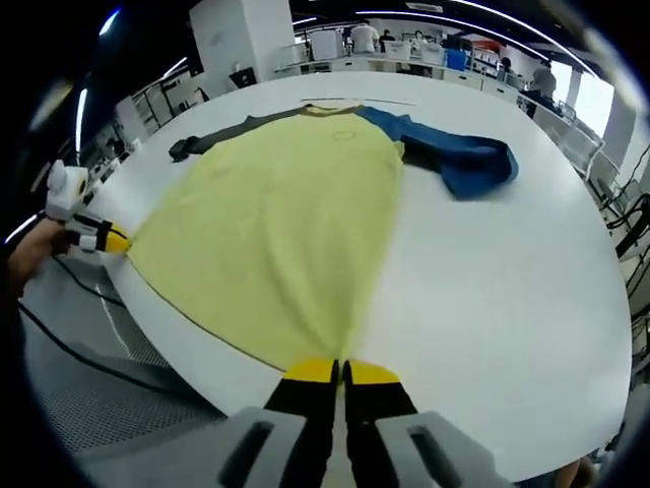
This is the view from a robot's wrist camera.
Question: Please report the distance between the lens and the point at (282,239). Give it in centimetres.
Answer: 17.5 centimetres

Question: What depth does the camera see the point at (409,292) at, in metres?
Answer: 0.139 metres

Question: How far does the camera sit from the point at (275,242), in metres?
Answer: 0.174 metres

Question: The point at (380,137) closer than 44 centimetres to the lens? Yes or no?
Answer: Yes

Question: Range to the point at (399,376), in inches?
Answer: 4.3 inches

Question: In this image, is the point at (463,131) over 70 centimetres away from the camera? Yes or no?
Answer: No

